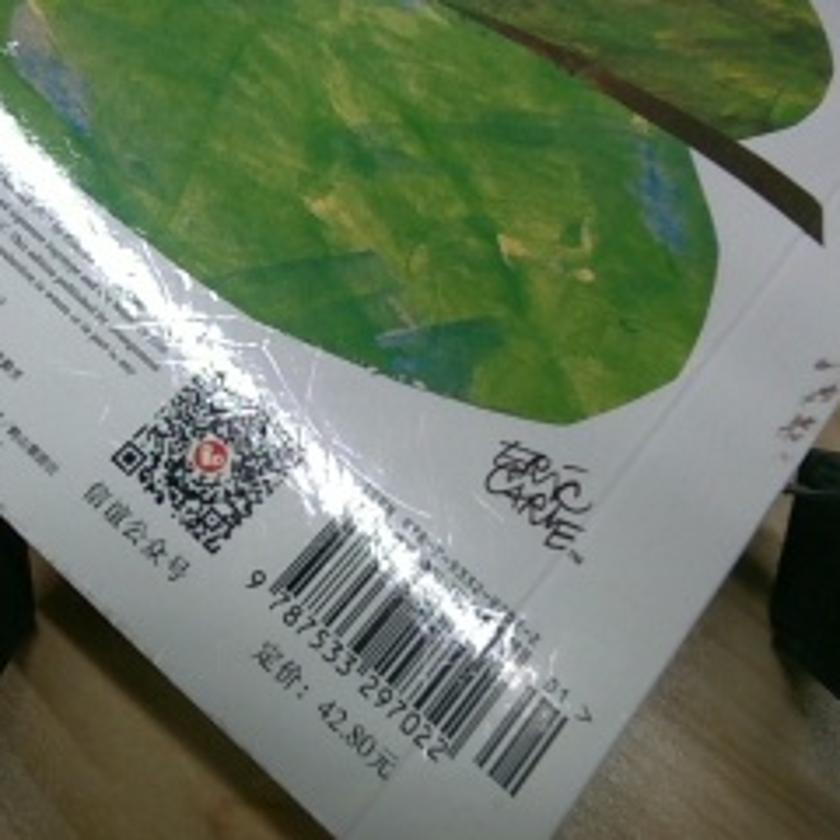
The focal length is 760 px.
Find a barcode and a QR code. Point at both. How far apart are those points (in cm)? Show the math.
Barcode: at (428, 635), depth: about 7.6 cm
QR code: at (211, 456), depth: about 7.8 cm
Gap in the image plane: about 2.8 cm
Depth gap = 7.8 - 7.6 = 0.2 cm
Total distance = sqrt(gap in the image plane^2 + depth gap^2) = sqrt(2.8^2 + 0.2^2) = 2.8 cm
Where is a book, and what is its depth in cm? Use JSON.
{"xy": [372, 302], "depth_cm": 8.4}
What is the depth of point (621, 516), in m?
0.081
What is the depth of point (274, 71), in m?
0.090
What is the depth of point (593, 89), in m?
0.096
